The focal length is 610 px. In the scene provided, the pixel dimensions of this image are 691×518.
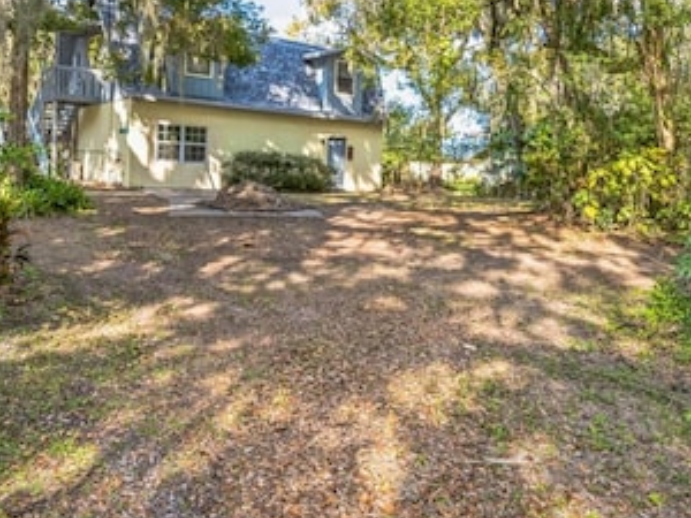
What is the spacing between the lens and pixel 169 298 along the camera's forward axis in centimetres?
497

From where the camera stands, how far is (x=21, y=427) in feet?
9.33

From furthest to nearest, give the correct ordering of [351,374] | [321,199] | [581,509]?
1. [321,199]
2. [351,374]
3. [581,509]

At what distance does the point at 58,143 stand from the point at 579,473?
17502 mm

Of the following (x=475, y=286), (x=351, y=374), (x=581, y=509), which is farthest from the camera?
(x=475, y=286)

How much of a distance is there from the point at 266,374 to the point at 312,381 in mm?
268

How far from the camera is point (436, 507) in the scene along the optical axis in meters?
2.35

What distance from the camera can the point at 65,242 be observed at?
6.95 meters

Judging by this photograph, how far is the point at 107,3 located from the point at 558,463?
42.4ft

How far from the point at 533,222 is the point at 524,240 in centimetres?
174

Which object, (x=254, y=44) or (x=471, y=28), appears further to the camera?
(x=254, y=44)

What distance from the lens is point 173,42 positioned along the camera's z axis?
40.7ft

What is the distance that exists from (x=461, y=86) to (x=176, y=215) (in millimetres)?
5234

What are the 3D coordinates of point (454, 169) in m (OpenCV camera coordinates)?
(3.50, -3.00, 19.68)

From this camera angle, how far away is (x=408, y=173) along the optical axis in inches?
759

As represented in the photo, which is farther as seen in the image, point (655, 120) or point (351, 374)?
point (655, 120)

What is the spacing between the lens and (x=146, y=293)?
5077mm

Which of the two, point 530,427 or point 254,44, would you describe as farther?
point 254,44

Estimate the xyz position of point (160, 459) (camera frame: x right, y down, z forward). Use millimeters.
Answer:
(-765, 800, 2610)

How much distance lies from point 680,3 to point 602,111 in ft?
5.68

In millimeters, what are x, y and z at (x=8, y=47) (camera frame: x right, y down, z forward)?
(-3644, -2297, 6238)

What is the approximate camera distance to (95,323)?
429 cm

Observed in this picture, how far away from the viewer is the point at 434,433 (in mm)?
2865
